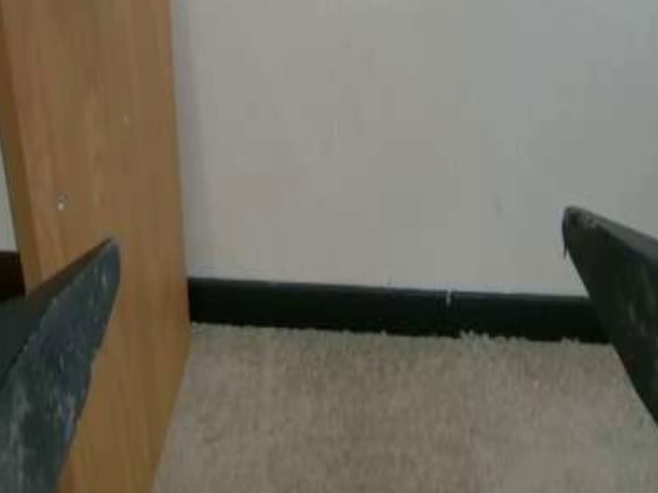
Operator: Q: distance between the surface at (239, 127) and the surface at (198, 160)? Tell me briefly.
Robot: It's about 6.3 centimeters.
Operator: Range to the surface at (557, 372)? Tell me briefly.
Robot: Estimated at 76.0 centimeters.
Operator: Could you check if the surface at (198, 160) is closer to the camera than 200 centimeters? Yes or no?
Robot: Yes.
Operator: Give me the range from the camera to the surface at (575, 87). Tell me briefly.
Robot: About 68.1 centimeters.
